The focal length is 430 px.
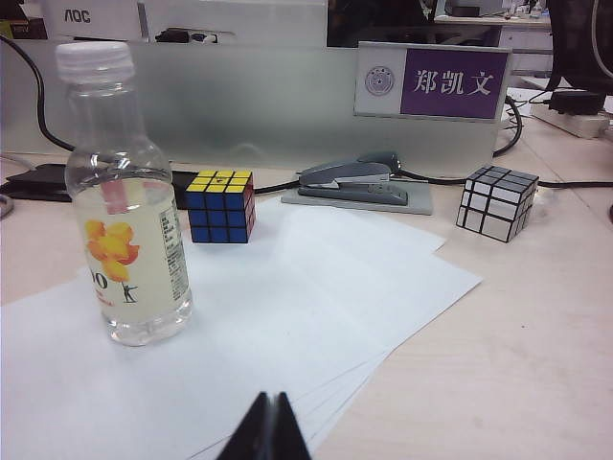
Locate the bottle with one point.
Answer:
[125,205]

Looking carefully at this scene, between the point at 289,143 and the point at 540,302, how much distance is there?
0.380m

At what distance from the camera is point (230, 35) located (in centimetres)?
68.9

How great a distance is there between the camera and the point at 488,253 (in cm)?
43.2

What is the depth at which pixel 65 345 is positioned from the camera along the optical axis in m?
0.318

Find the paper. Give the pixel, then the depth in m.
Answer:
[279,317], 0.345 m

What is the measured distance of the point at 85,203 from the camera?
0.860 feet

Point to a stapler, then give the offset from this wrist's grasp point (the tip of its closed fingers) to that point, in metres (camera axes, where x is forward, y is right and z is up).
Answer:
(354,181), offset (0.430, 0.061, 0.094)

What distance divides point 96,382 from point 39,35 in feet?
2.887

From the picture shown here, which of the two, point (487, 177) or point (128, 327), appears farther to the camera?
point (487, 177)

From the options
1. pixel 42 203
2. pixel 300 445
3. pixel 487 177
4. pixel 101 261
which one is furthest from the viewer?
pixel 42 203

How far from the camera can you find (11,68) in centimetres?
60.7

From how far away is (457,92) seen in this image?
54.4 centimetres

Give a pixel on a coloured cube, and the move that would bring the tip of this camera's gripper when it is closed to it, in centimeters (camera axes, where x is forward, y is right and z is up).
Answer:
(221, 203), offset (32.8, -7.9, 6.1)

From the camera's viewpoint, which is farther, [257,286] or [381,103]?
[381,103]

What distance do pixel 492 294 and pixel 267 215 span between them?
0.252 m

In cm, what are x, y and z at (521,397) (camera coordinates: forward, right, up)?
(28.0, 13.4, -10.8)

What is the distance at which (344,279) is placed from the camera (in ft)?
1.285

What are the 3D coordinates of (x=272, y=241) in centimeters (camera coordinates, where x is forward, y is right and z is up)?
(44.6, -4.1, -1.4)

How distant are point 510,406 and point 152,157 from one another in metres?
0.273

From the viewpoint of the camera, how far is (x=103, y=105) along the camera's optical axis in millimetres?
250

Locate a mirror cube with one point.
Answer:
(497,201)
